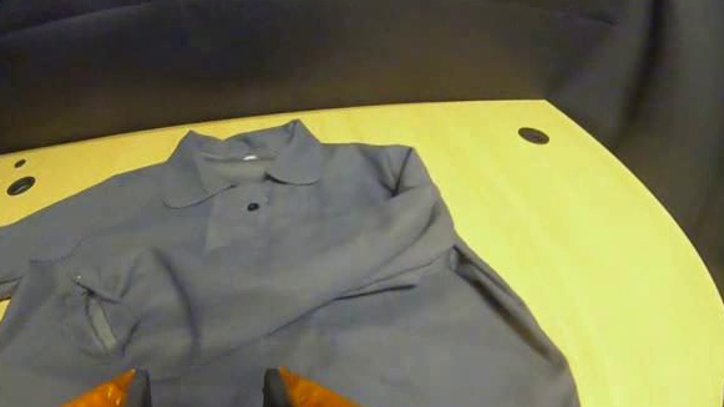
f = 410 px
farthest of the point at (143, 6) and the point at (145, 347): The point at (143, 6)
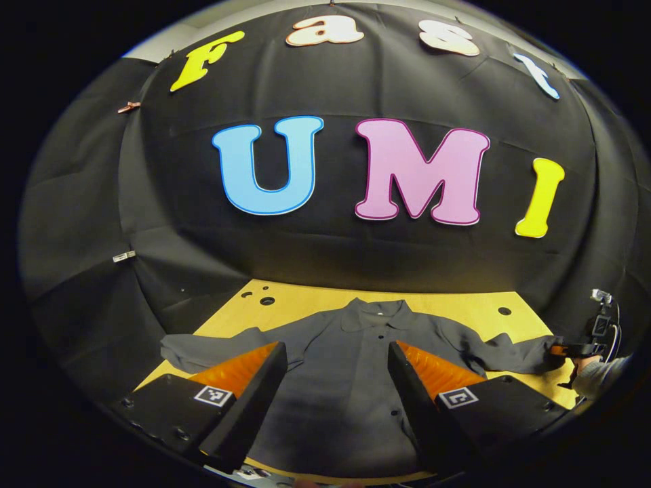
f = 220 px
farthest of the point at (354, 153) and the point at (293, 310): The point at (293, 310)
